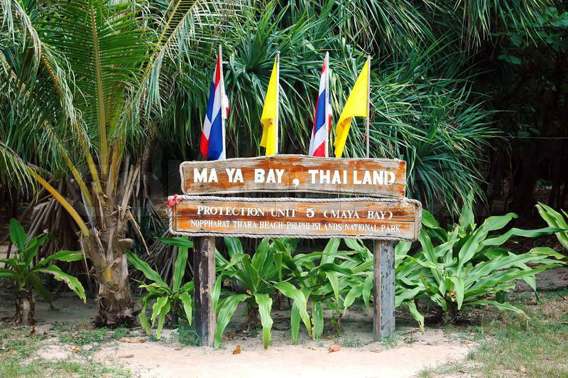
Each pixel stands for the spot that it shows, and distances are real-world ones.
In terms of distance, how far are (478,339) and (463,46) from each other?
17.9ft

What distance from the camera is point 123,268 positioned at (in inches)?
263

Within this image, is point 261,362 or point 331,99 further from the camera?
point 331,99

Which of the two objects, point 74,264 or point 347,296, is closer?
point 347,296

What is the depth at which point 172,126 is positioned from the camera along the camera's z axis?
26.1ft

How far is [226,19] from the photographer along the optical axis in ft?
20.5

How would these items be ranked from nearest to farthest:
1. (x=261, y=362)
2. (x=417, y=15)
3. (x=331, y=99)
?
(x=261, y=362), (x=331, y=99), (x=417, y=15)

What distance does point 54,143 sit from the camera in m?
6.31

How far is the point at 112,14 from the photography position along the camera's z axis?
5883 millimetres

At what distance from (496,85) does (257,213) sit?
6254 mm

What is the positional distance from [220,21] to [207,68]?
3.88 feet

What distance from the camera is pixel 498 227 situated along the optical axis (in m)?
7.36

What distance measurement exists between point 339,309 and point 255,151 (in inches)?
101

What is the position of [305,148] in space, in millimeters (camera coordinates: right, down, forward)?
(258, -486, 7961)

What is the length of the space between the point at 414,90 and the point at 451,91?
19.0 inches

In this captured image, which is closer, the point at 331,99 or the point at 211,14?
the point at 211,14

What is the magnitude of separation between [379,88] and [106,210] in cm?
363

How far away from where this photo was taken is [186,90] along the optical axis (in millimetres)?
7211

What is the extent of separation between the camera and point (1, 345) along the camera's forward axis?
614 cm

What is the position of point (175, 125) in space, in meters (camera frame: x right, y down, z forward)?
(-1.20, -0.70, 7.38)

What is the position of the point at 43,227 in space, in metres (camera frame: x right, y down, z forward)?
(-2.98, 0.48, 8.27)

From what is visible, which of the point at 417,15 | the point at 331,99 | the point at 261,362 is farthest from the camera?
the point at 417,15

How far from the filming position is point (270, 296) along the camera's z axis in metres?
7.85
